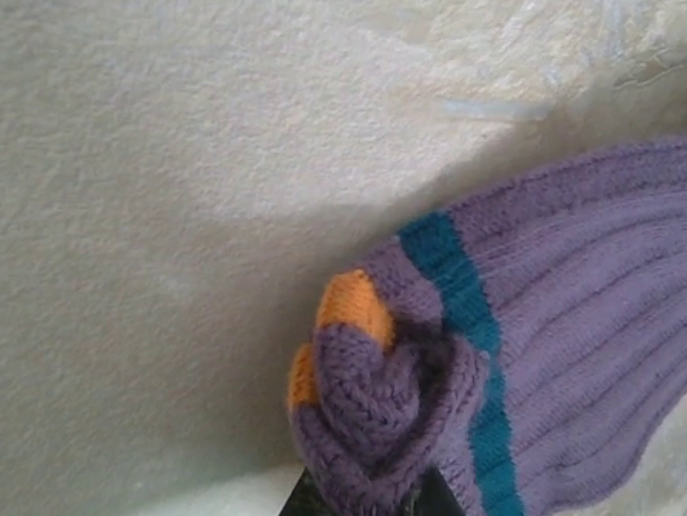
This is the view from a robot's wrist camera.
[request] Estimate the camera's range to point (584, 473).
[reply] about 14.0 cm
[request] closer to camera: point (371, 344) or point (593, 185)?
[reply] point (371, 344)
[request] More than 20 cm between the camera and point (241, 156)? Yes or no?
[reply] no
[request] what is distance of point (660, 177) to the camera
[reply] about 10.7 cm
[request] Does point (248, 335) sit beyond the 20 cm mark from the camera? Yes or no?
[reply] no
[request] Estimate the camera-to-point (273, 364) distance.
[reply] about 9.2 cm
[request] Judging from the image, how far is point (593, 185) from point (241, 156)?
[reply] about 6.1 cm
